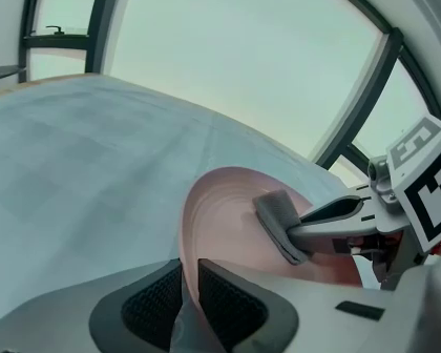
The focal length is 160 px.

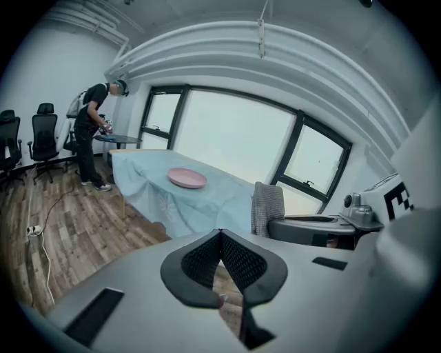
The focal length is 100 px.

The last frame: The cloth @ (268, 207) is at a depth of 13 cm.
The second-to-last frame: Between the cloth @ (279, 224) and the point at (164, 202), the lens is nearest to the point at (164, 202).
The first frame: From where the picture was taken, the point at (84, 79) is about 42 cm away.
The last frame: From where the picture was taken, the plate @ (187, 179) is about 64 cm away.
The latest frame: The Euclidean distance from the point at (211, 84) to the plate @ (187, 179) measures 143 cm.
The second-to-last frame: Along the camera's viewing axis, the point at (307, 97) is 88 cm out.
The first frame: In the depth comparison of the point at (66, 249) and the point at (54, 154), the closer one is the point at (66, 249).
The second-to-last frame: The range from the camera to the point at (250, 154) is 41 cm.
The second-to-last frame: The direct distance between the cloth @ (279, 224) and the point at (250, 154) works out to 25 cm.
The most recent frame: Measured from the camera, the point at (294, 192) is 121 cm away.
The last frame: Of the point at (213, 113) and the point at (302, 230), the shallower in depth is the point at (302, 230).
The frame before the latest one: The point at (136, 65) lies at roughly 81 cm from the camera.
